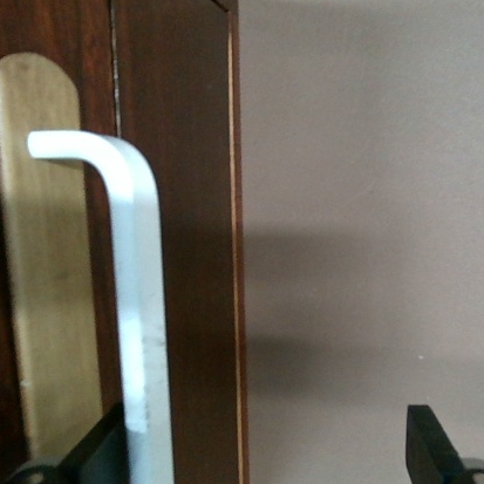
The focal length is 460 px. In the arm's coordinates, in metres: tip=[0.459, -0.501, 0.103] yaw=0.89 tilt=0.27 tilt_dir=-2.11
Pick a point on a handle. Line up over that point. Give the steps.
Handle: at (124, 170)
Where the gripper would land: (334, 338)
Gap right in the image ≈ -0.022 m
Gap up in the image ≈ 0.091 m
Image right, in the arm's axes = (cos(yaw), sin(yaw)) = (cos(0.89), sin(0.89)) = (0.629, 0.777)
Image up, in the arm's axes = (-sin(yaw), cos(yaw)) = (-0.777, 0.629)
Move = gap right * image right + gap up * image up = -0.022 * (0.629, 0.777) + 0.091 * (-0.777, 0.629) = (-0.085, 0.040) m
Target = tip + move = (0.459, -0.501) + (-0.085, 0.040) = (0.374, -0.461) m
Distance to move = sqrt((-0.085)^2 + 0.040^2) = 0.094 m
Already lined up (within 0.02 m)? 0.094 >= 0.02, so no
